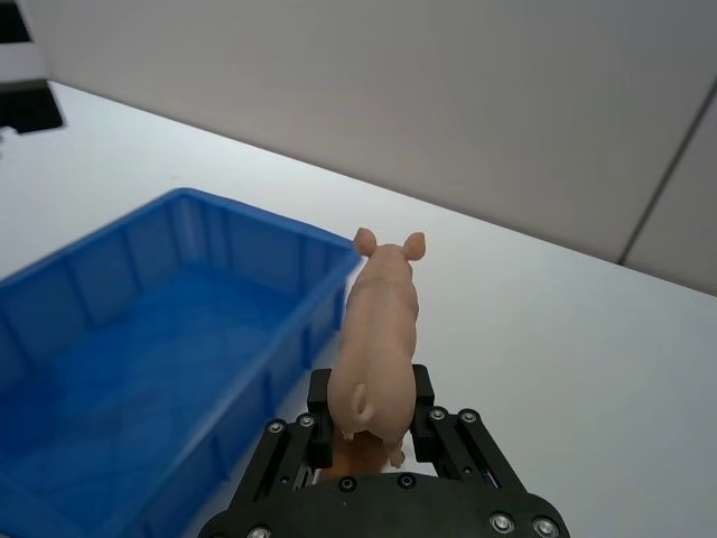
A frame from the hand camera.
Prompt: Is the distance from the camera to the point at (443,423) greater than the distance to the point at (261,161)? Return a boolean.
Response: False

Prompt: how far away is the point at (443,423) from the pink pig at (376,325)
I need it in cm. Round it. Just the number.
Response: 4

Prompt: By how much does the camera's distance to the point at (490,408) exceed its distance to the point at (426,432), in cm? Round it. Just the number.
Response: 17

